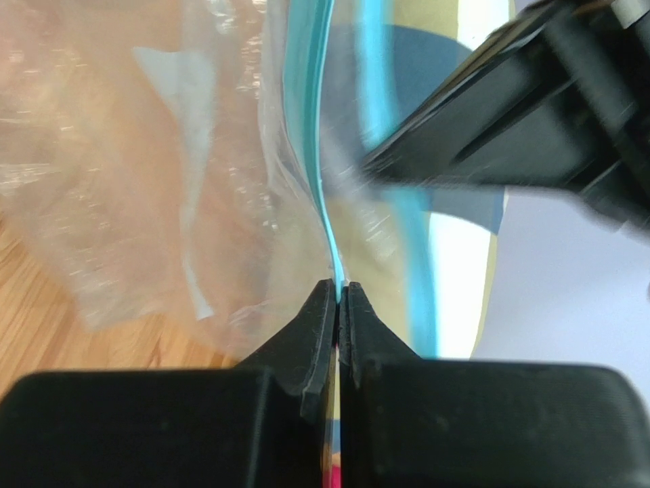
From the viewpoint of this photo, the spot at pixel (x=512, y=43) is 14.3 cm away.
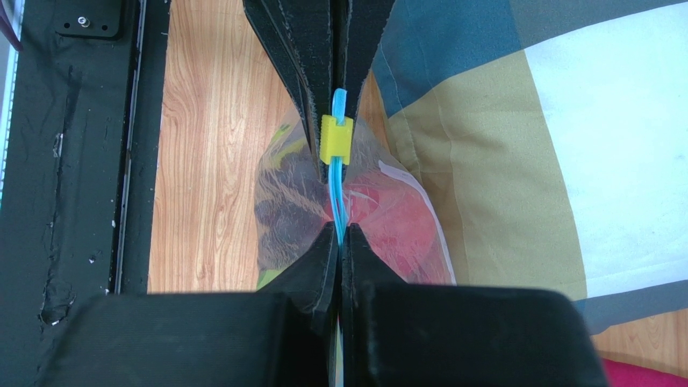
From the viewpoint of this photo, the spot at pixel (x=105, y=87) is 38.2 cm away.
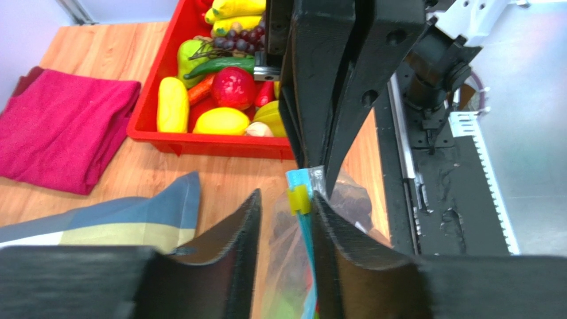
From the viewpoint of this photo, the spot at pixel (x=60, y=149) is 47.2 cm away.
